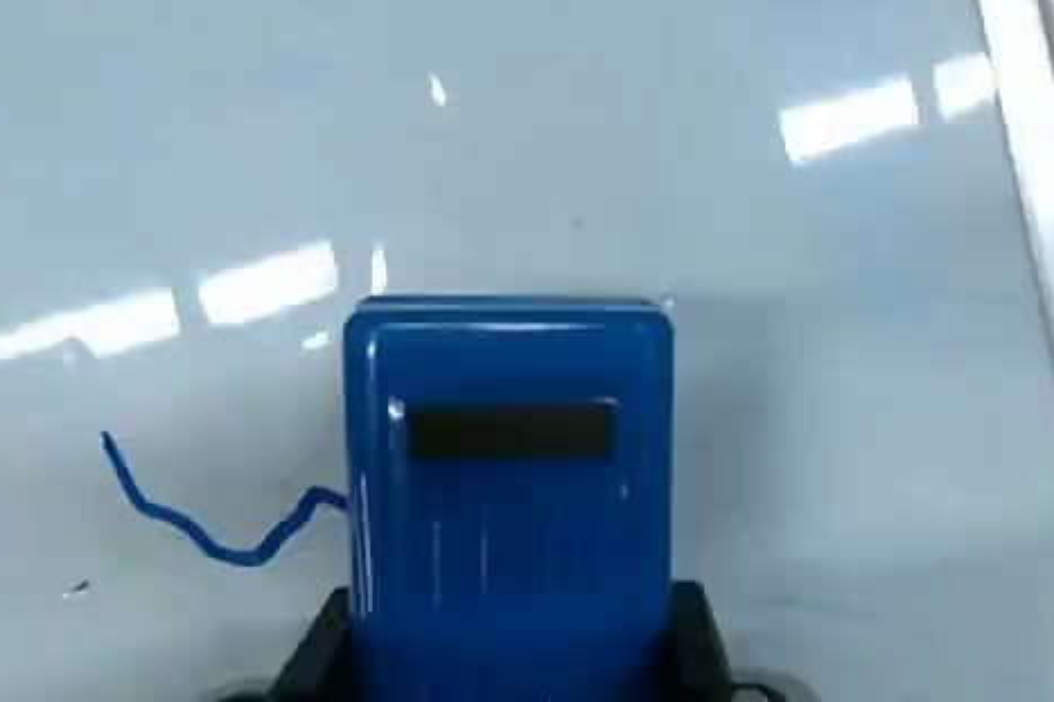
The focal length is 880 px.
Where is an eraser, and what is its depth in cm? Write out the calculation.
Pixel: (506, 533)
Endpoints: (353, 571), (669, 571)
Span in pixels = 669 - 353 = 316 px
Actual span ≈ 4.7 cm
Distance = focal length · actual span / span in pixels = 880 · 4.7 / 316 = 13.1 cm
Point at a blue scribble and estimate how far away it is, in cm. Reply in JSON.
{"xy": [242, 556], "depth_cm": 18.9}
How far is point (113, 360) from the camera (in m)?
0.191
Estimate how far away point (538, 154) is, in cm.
17.6
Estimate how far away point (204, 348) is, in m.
0.188
